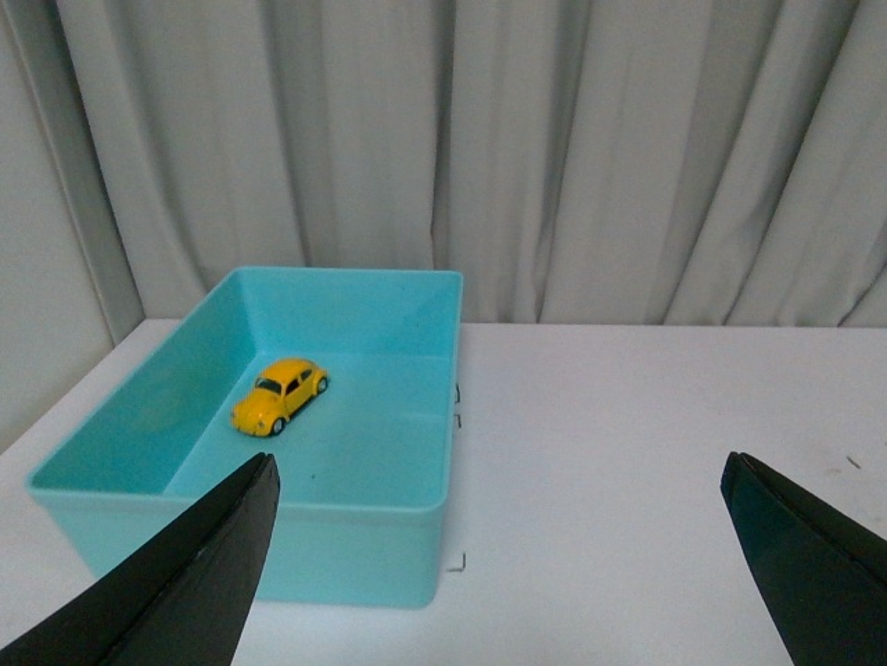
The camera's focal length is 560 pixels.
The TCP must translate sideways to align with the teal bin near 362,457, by eight centimetres to the left.
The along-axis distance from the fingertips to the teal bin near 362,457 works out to twenty-eight centimetres.
